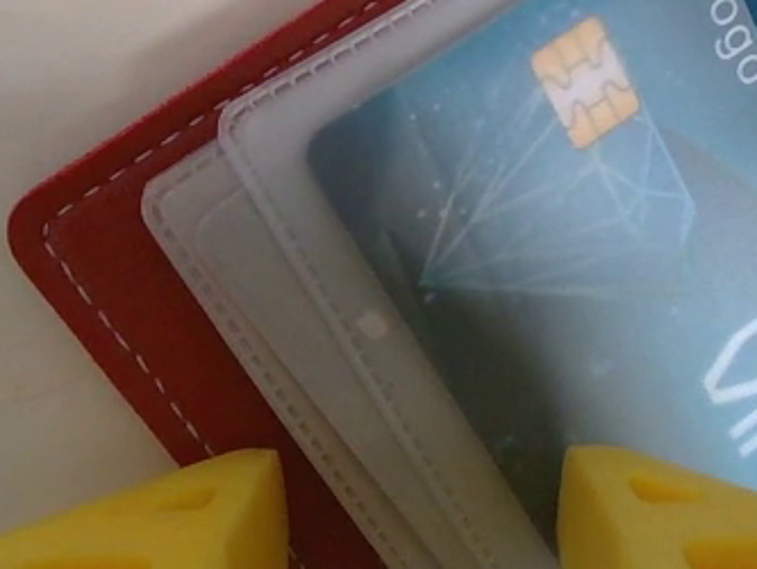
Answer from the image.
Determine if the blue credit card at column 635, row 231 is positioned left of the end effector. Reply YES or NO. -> NO
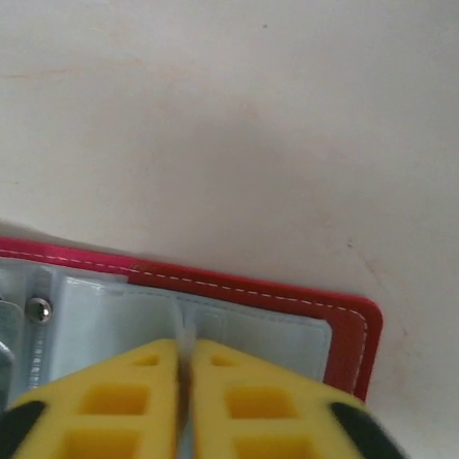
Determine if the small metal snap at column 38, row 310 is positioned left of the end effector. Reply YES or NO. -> YES
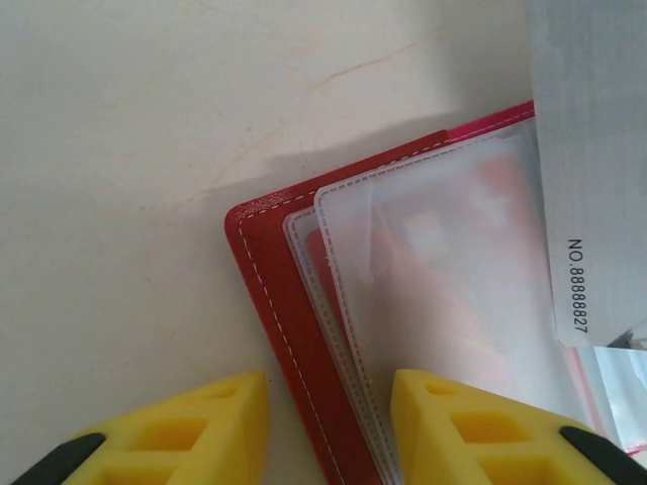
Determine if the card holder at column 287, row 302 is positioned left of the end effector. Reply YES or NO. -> YES
